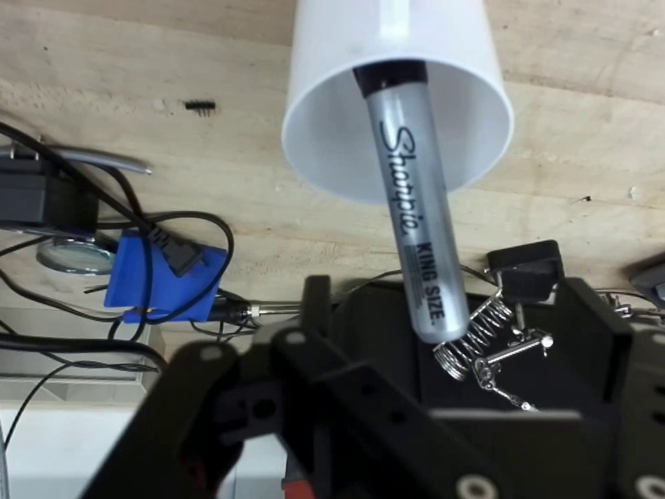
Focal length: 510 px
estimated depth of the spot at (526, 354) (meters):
0.445
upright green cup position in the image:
Not in the image.
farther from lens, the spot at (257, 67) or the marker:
spot at (257, 67)
